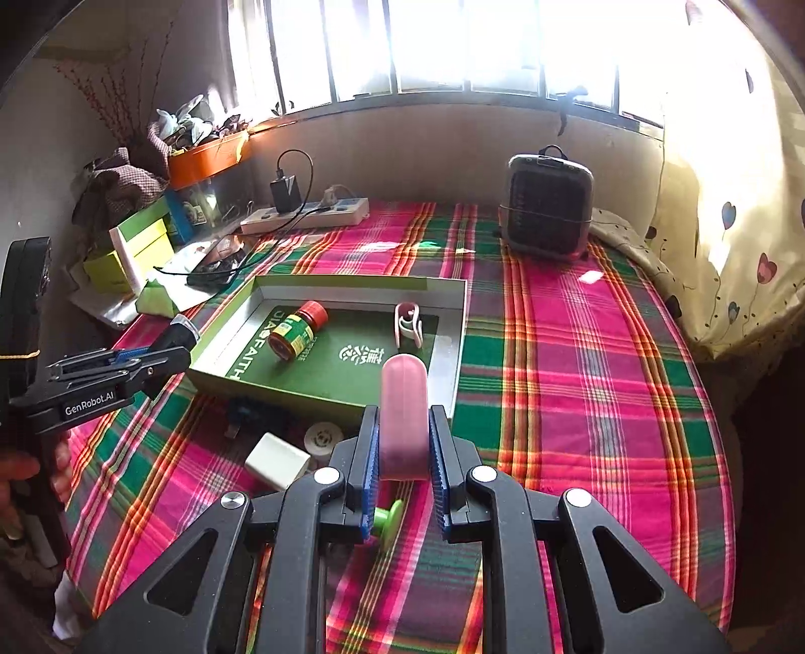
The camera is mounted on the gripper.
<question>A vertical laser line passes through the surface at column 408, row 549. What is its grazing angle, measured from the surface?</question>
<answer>90°.</answer>
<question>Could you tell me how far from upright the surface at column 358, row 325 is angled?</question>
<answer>87°.</answer>
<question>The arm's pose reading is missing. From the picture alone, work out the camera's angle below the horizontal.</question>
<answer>41°.</answer>
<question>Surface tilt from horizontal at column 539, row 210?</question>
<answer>83°.</answer>
